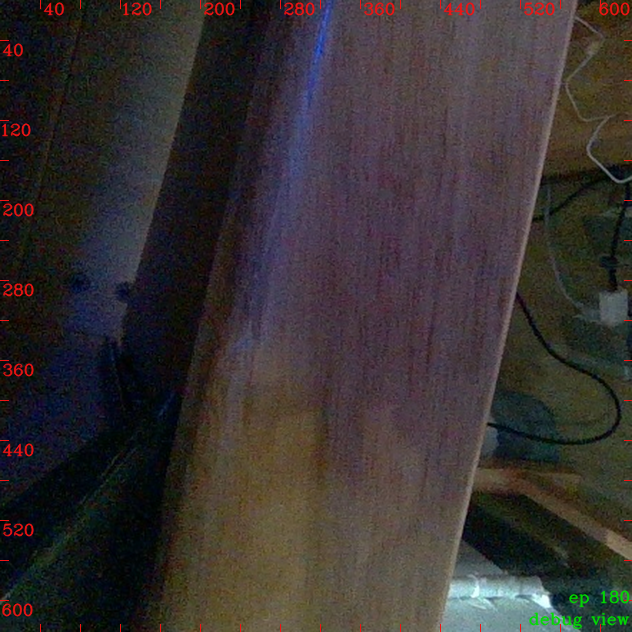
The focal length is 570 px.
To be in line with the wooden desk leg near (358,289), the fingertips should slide 11 millimetres left.
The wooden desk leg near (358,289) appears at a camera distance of 75 millimetres.
